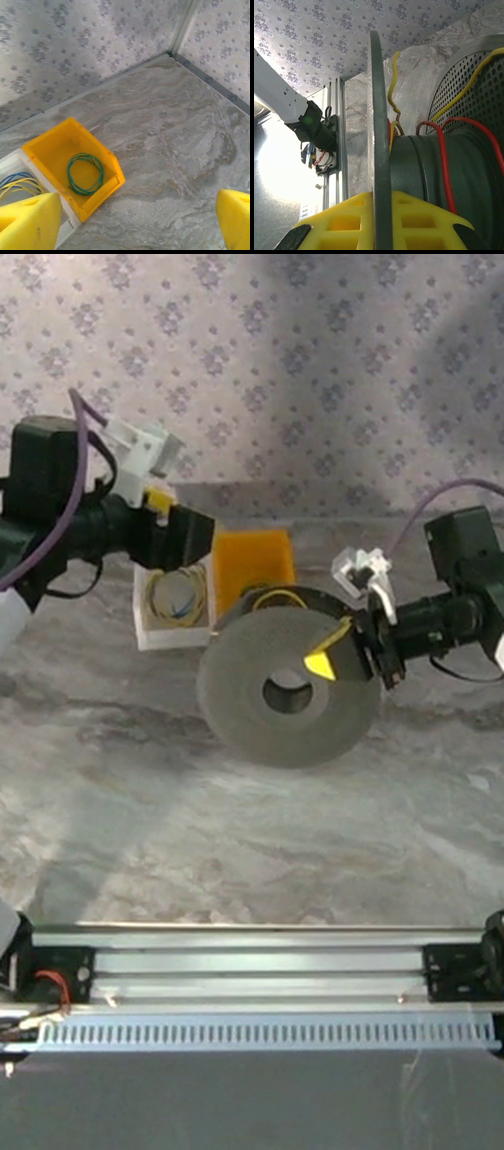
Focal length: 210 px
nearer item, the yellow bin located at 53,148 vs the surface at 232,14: the yellow bin located at 53,148
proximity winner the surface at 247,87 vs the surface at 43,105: the surface at 43,105
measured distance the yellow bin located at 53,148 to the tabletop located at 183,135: 13.7 inches
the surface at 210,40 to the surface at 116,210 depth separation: 11.4 inches
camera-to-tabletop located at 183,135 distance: 22.7 inches
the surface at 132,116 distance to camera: 23.1 inches
